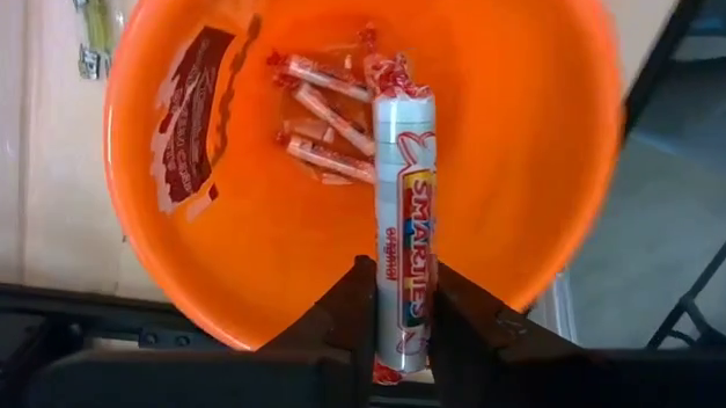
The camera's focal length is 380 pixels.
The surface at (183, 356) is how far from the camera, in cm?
3.6
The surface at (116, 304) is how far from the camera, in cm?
25.7
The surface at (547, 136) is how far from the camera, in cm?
14.8
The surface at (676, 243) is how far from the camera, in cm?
151.3
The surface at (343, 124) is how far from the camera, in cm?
22.0
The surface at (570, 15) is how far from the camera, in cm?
11.4
